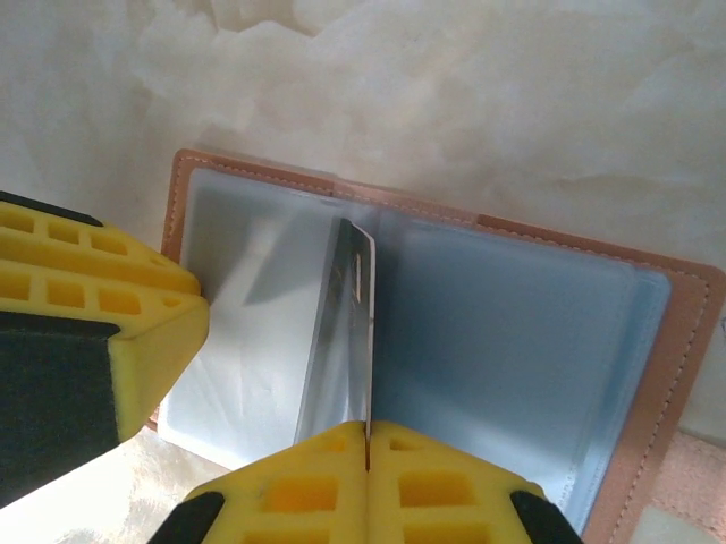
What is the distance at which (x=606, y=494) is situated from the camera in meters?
0.12

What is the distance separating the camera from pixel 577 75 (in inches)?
4.18

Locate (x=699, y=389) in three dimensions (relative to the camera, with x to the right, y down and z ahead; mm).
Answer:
(81, 27, 106)

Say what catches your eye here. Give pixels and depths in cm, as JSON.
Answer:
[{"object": "credit card", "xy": [346, 329], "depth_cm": 12.9}]

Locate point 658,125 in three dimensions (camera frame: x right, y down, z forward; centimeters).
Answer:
(6.8, -3.5, 10.2)

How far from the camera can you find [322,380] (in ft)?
0.44

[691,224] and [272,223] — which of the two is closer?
[691,224]

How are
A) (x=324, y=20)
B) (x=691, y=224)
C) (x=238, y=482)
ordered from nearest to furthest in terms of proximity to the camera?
(x=238, y=482), (x=691, y=224), (x=324, y=20)

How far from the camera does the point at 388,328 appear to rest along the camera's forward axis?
0.412ft

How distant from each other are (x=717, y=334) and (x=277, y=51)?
139mm

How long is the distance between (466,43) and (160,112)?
0.342 ft

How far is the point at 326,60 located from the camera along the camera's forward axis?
0.13 metres

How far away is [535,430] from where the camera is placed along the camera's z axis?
112mm

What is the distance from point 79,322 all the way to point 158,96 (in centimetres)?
9.1

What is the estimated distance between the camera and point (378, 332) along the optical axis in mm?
127

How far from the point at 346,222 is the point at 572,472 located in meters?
0.09

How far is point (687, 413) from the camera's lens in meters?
0.11
